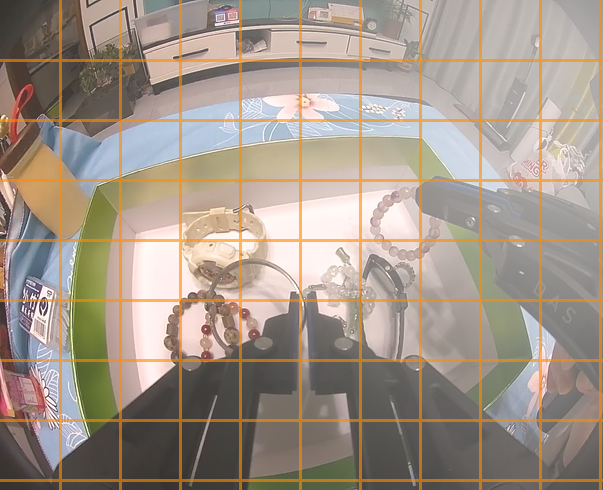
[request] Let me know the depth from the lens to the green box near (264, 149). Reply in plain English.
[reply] From where the picture was taken, the green box near (264, 149) is about 6 inches away.
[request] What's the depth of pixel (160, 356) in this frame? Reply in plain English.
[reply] The photo places pixel (160, 356) at a depth of 5 inches.
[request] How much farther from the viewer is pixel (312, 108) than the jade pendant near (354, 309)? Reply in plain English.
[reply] Pixel (312, 108) is farther from the camera than the jade pendant near (354, 309) by 6 inches.
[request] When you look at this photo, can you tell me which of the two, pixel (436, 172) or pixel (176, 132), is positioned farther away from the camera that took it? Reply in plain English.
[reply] Depth comparison of pixel (436, 172) and pixel (176, 132): the farther is pixel (176, 132).
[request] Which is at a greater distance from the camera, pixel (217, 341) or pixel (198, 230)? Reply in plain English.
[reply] Of pixel (217, 341) and pixel (198, 230), the one with the larger depth is pixel (198, 230).
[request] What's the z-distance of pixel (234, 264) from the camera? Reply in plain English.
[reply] Pixel (234, 264) lies at roughly 5 inches from the camera.
